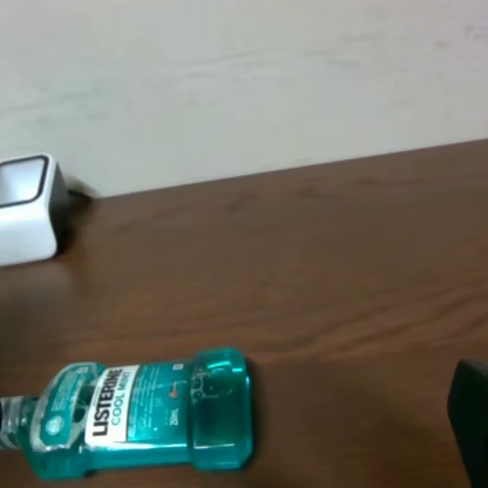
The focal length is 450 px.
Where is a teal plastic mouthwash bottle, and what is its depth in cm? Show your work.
Position in the image: (158, 413)
Endpoints: (121, 366), (127, 466)
Size in pixels = sqrt((127 - 121)**2 + (466 - 366)**2) = 100 px
Actual size ~ 5.9 cm
Depth = focal length * actual size / size in pixels = 450 * 5.9 / 100 = 26.6 cm
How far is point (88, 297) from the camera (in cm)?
42.5
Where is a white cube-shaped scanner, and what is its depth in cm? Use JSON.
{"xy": [21, 212], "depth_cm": 46.9}
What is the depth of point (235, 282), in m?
0.405
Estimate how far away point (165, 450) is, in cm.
24.4
